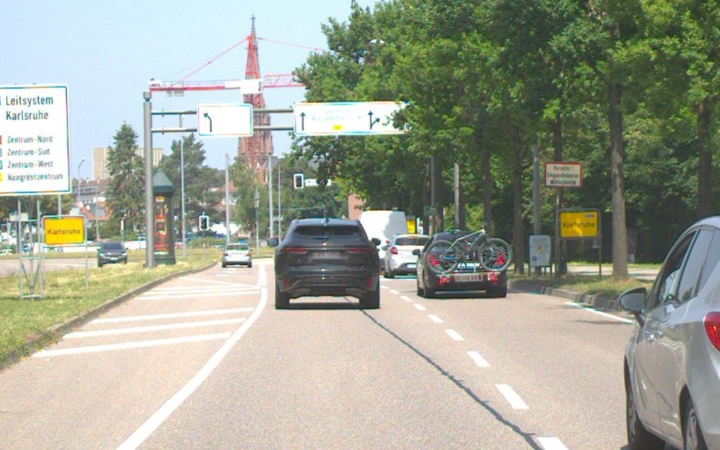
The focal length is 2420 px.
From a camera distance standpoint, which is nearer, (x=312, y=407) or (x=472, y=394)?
(x=312, y=407)

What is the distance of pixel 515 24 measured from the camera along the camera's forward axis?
2169 inches

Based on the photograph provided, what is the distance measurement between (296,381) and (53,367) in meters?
3.21

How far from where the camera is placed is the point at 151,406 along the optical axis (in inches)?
784

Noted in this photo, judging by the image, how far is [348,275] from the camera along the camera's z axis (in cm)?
4261

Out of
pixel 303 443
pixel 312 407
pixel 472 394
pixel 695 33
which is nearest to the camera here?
pixel 303 443

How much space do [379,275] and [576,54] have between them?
14.1 metres

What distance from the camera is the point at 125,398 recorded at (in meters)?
20.7

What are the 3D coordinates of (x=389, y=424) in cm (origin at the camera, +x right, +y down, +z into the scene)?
(22, 149, 1822)

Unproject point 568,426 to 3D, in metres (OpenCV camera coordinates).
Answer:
(1.56, 1.50, 18.05)

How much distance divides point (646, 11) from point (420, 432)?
27.1 metres

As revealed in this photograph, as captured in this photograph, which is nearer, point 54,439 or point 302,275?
point 54,439

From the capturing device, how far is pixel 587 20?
165ft

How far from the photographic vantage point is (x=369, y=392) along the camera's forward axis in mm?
21689

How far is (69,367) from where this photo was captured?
25.1 m

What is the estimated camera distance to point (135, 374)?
23957mm

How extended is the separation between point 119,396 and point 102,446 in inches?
173

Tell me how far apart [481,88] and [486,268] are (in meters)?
24.5

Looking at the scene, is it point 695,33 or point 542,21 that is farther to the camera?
point 542,21

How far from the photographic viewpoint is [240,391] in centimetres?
2168

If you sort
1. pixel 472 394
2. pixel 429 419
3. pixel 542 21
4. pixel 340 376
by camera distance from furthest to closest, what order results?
pixel 542 21, pixel 340 376, pixel 472 394, pixel 429 419

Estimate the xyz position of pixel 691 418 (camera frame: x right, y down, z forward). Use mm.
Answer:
(1891, 1095, 13747)

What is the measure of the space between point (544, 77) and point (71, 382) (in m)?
40.7
